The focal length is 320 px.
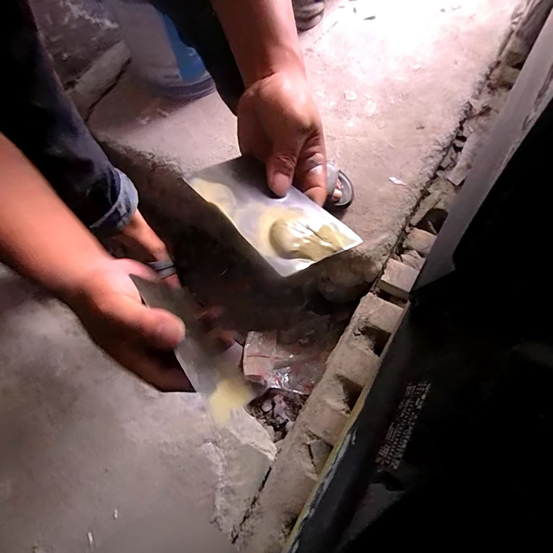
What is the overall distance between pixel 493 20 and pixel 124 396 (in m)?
1.468

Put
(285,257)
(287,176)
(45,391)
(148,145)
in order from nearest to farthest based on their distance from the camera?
(285,257) < (287,176) < (45,391) < (148,145)

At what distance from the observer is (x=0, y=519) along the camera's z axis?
0.512m

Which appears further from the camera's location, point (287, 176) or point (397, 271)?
point (397, 271)

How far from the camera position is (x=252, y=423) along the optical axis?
651 millimetres

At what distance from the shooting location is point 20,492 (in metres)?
0.520

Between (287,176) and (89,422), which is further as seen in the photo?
(89,422)

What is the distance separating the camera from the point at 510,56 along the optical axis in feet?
3.307

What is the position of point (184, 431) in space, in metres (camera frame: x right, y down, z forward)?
(-0.168, 0.282, 0.579)

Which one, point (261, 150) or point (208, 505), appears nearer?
point (261, 150)

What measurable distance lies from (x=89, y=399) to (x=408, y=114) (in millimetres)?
986

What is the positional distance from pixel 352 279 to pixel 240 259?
321 mm

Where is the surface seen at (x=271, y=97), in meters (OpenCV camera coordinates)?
(-0.004, -0.149, 0.264)

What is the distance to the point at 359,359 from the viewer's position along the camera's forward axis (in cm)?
62.3

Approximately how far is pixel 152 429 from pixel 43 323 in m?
0.328

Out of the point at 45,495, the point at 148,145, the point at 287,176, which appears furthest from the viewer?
the point at 148,145

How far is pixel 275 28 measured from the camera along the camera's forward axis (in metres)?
0.272

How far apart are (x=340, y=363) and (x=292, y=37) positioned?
0.531 meters

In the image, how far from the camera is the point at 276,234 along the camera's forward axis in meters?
0.234

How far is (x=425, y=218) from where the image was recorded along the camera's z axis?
0.800m

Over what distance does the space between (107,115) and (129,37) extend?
11.84 inches

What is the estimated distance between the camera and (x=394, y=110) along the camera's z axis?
852mm

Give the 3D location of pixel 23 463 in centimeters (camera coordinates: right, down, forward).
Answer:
(-42.8, 31.6, 53.6)
